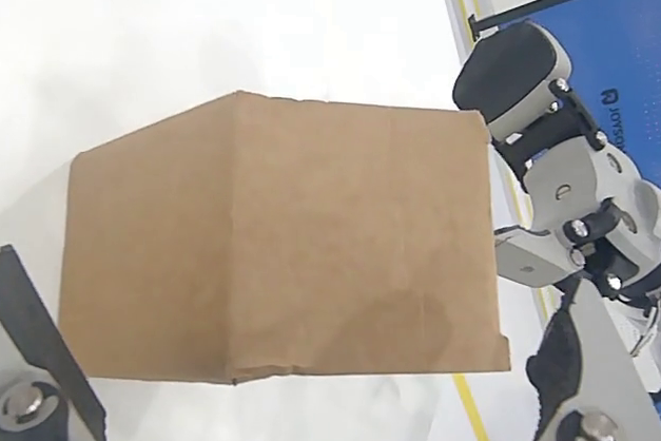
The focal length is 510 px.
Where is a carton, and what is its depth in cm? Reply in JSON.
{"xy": [271, 222], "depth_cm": 13.7}
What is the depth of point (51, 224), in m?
0.18
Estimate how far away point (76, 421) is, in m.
0.07
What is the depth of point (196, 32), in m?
0.24
